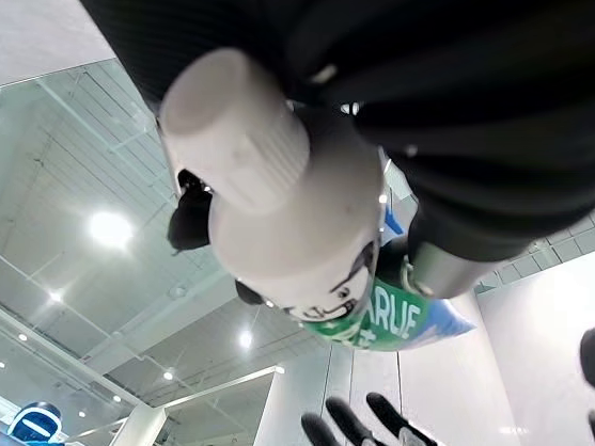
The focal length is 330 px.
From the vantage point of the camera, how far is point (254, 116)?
0.063 m

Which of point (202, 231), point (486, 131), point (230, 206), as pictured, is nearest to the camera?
point (486, 131)

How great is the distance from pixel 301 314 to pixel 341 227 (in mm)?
35

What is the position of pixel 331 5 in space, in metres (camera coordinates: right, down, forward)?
(0.005, -0.034, 0.054)

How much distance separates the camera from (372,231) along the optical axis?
0.292 feet

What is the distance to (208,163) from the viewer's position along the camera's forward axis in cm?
6.5

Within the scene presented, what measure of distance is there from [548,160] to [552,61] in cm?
1.5

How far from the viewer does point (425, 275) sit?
10.4 centimetres

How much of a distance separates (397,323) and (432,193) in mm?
88

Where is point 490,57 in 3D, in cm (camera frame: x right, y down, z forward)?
(2.8, -2.4, 5.1)

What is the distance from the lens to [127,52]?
0.200ft

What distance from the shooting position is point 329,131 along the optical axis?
83 mm

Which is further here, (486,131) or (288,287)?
(288,287)

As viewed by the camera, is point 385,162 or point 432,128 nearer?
point 432,128

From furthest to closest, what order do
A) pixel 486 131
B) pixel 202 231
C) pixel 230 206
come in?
pixel 202 231 → pixel 230 206 → pixel 486 131

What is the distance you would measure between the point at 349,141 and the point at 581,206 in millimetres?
47

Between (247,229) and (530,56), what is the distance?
0.062m

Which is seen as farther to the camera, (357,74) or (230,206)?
(230,206)

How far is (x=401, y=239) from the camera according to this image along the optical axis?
127mm

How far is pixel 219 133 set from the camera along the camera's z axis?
61mm

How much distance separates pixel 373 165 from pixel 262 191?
30mm

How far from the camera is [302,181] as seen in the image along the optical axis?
0.266 feet

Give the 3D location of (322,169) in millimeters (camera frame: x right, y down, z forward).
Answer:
(6, -13, 83)
